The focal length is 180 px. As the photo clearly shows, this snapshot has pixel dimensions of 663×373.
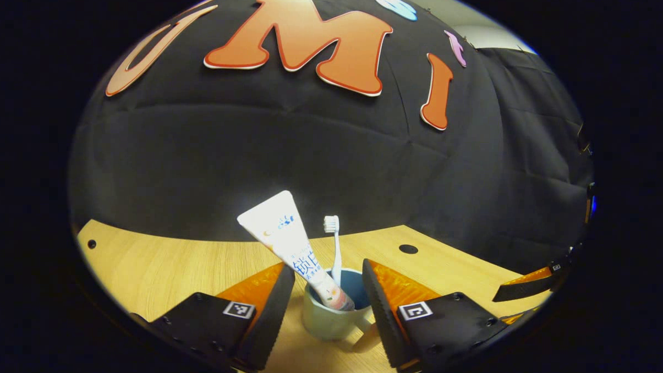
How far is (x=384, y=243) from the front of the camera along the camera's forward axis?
0.46 meters

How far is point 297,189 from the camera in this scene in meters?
0.34

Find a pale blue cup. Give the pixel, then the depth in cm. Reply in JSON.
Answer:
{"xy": [325, 318], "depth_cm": 11.8}

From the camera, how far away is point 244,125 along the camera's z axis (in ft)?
0.81

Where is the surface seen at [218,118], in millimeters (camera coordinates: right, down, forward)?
(-183, -126, 221)

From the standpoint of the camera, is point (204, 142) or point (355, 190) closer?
point (204, 142)

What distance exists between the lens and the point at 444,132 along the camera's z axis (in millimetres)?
478

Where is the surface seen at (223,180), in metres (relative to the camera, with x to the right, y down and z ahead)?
(-0.191, -0.011, 0.268)

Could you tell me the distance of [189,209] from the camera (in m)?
0.25

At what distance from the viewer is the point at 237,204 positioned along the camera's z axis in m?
0.30

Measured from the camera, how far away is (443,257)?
388 millimetres

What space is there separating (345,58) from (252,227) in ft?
1.19

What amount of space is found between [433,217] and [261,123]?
74.6 cm

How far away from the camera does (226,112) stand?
22.4cm

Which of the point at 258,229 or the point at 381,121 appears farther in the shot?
the point at 381,121

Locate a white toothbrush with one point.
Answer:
(337, 262)

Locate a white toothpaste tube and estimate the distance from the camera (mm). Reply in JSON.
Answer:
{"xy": [287, 240], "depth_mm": 94}

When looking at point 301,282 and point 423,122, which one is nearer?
point 301,282

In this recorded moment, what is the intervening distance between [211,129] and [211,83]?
0.302 feet

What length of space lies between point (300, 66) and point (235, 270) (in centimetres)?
43.5
